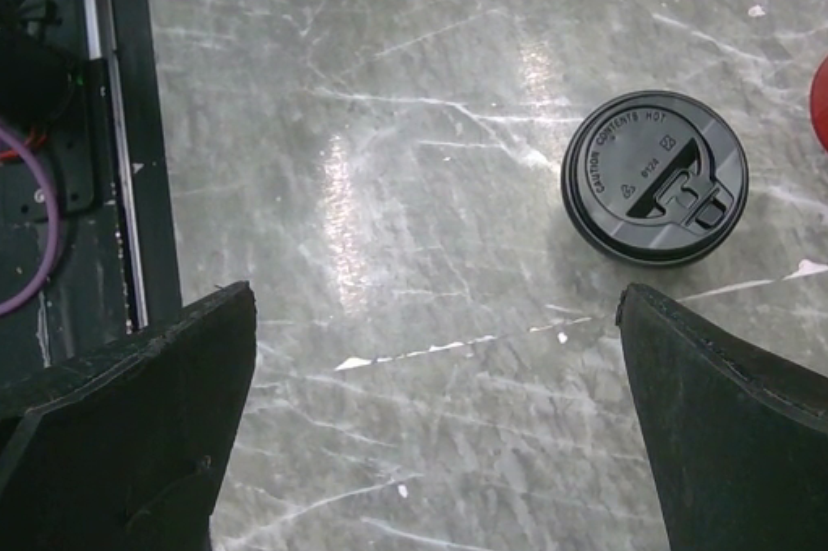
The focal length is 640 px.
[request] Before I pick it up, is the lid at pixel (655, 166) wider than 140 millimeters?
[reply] no
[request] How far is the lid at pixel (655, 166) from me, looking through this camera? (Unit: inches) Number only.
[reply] 12.2
